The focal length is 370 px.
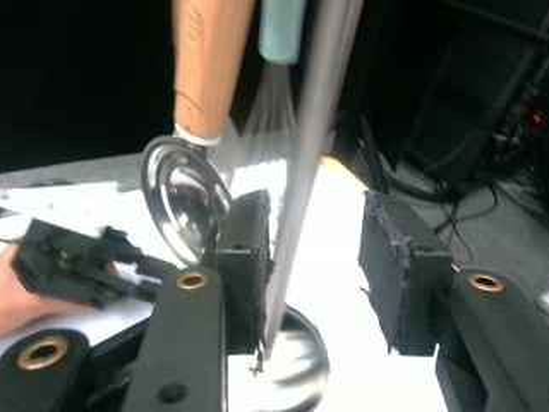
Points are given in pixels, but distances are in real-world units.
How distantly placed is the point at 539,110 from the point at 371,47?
3.392 feet

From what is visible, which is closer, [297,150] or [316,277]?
[297,150]

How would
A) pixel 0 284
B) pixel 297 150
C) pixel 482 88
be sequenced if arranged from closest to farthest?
pixel 297 150 < pixel 0 284 < pixel 482 88

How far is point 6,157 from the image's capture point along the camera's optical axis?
1.24 m

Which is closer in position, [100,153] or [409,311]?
[409,311]

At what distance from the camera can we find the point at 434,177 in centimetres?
171.9

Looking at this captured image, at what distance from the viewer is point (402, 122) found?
57.78 inches

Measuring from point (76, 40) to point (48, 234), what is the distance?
3.427 ft

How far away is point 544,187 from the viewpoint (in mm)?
1654

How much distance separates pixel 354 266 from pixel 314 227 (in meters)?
0.08

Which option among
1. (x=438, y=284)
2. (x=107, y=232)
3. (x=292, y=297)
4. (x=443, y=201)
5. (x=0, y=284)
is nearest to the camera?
(x=438, y=284)

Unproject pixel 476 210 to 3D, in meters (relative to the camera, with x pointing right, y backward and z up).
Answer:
(0.921, -1.685, -0.020)

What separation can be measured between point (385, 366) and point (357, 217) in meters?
0.22

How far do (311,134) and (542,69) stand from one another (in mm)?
1946

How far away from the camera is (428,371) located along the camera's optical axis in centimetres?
37.6

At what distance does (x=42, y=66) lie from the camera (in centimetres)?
110.3

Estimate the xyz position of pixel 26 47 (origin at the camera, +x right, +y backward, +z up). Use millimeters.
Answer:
(-698, -1051, 448)

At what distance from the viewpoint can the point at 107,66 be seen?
3.930 feet

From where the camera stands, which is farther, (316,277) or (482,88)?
(482,88)

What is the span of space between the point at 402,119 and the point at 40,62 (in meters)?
1.25

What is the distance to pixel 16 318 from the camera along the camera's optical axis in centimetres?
31.9

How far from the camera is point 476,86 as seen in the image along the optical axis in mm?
1377

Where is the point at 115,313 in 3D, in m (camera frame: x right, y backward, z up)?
(-0.163, -0.385, -0.110)
